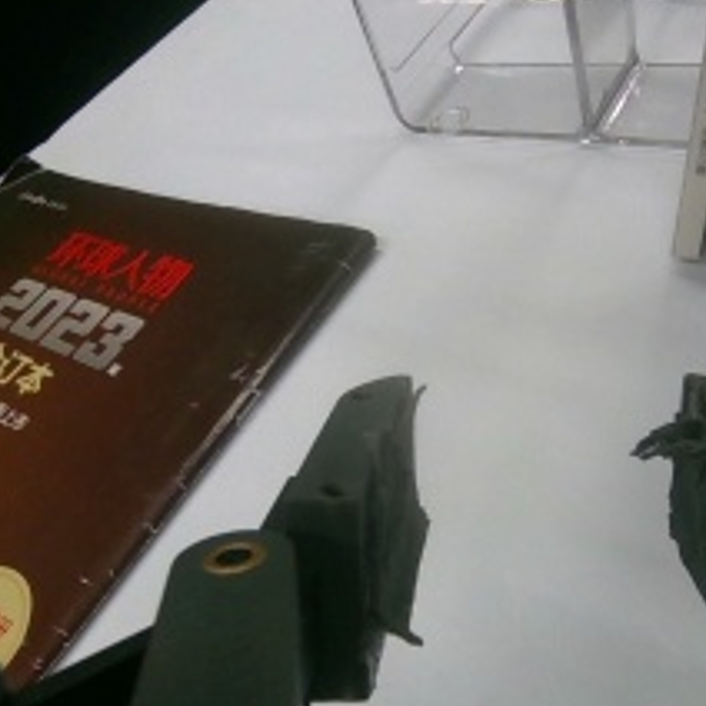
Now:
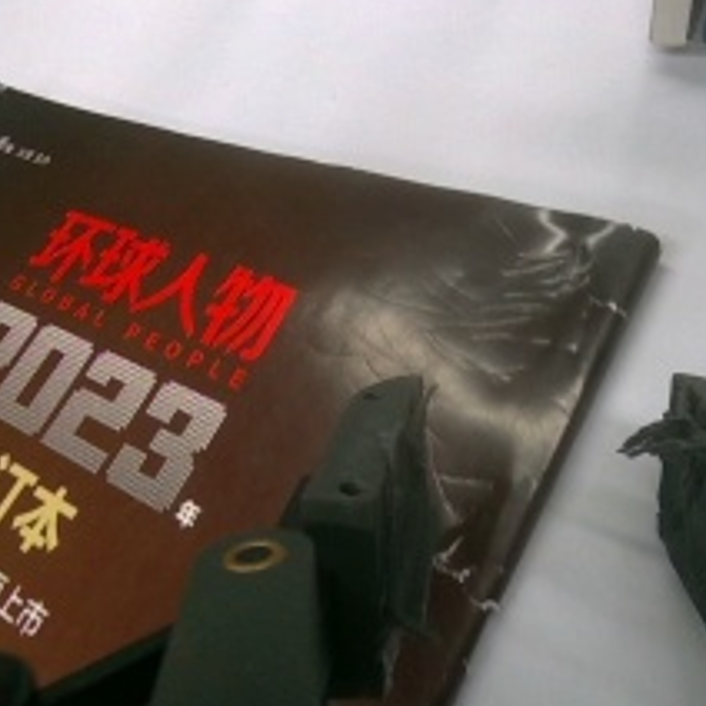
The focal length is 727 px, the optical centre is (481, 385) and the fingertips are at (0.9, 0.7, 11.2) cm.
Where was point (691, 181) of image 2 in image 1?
[703, 356]
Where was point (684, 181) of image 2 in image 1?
[698, 356]
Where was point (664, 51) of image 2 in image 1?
[682, 261]
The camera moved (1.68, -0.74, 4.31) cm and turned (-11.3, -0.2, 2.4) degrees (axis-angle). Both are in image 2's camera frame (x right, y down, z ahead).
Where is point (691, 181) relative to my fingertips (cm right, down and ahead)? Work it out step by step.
Same point in image 1: (703, 356)
Lens distortion: small, but there's too little parallax to triangulate reliably
Depth by eye ≈ 13.2 cm
Right of the camera = (x - centre x) × depth / focal length = (691 - 481) × 13.2 / 727 = 3.8 cm
Down from the camera = (y - centre y) × depth / focal length = (181 - 385) × 13.2 / 727 = -3.7 cm
Offset = (right, down, depth) - fingertips = (3.8, -3.7, 13.2) - (0.9, 0.7, 11.2) = (2.9, -4.4, 2.0) cm
Would the fingertips close on that exact spot? no
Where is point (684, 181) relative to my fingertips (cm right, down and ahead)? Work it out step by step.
Same point in image 1: (698, 356)
Lens distortion: small
With the camera's turn undone = (698, 356) rotated by (11.3, 0.2, -2.4) degrees = (703, 200)
Shift in x = 703 - 684 = 19 px
Pixels from centre = 703 - 481 = 222 px
Depth = (focal length × move right - pixels from centre × move ahead) / shift = (727 × 1.68 - 222 × 4.31) / 19 = (1221.36 - 956.82) / 19 = 264.54 / 19 = 13.9 cm
Right of the camera = (x - centre x) × depth / focal length = (684 - 481) × 13.9 / 727 = 3.9 cm
Down from the camera = (y - centre y) × depth / focal length = (181 - 385) × 13.9 / 727 = -3.9 cm
Offset = (right, down, depth) - fingertips = (3.9, -3.9, 13.9) - (0.9, 0.7, 11.2) = (3.0, -4.6, 2.7) cm
Would the fingertips close on that exact spot? no
